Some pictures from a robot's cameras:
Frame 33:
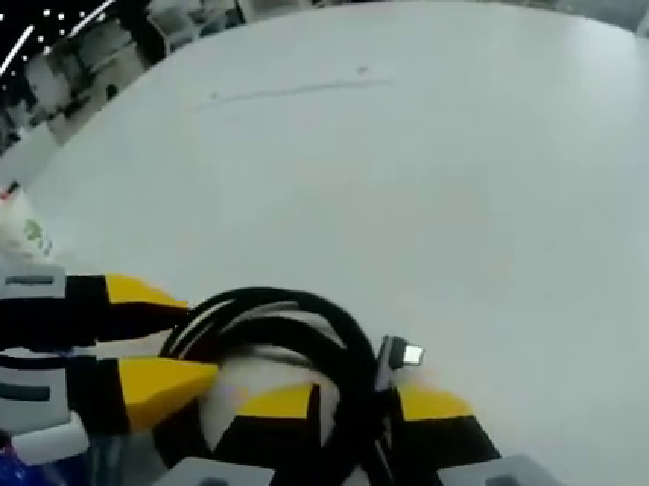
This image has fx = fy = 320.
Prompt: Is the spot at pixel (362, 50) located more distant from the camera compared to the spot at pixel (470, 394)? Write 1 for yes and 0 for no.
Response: 1

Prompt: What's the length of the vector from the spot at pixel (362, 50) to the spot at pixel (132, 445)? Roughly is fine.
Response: 473 mm

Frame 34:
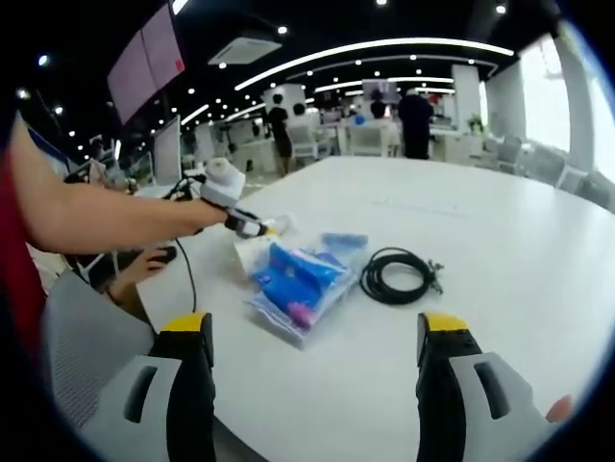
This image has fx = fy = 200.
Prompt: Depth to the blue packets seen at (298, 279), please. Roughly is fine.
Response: 285 mm

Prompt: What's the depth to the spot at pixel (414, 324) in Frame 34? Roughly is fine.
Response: 215 mm

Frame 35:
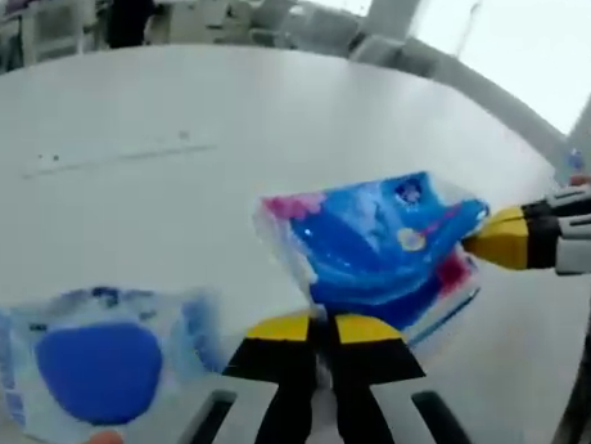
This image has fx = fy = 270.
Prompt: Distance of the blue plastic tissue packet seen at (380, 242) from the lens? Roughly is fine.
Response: 137 mm

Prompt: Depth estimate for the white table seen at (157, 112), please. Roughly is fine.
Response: 378 mm

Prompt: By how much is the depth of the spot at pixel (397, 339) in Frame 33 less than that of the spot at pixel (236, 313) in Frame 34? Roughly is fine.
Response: 159 mm

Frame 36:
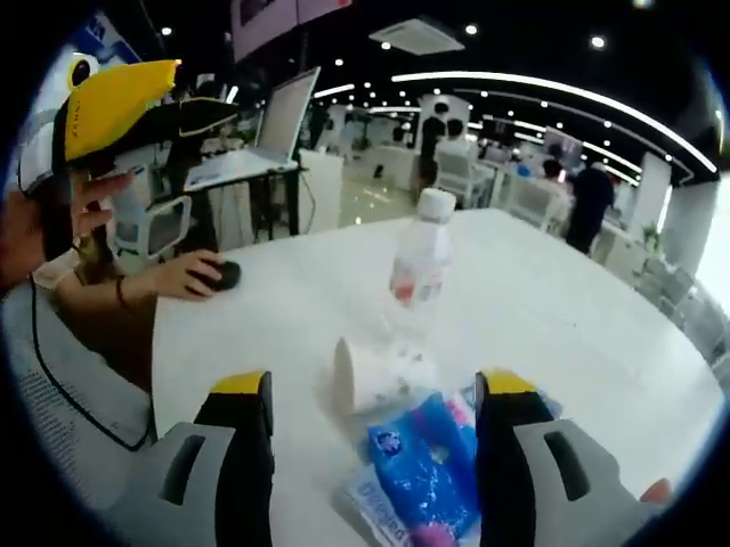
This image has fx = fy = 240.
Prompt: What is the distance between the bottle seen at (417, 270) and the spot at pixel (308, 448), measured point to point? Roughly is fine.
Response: 192 mm

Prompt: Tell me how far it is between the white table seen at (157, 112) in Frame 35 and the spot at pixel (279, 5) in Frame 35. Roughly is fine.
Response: 2537 mm

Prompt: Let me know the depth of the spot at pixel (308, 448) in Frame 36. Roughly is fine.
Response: 160 mm

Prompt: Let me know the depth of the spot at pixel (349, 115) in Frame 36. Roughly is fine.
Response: 4867 mm

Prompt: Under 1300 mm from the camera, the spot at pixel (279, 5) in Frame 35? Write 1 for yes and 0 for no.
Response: 0

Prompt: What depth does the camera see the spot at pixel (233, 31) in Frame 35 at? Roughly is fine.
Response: 2401 mm

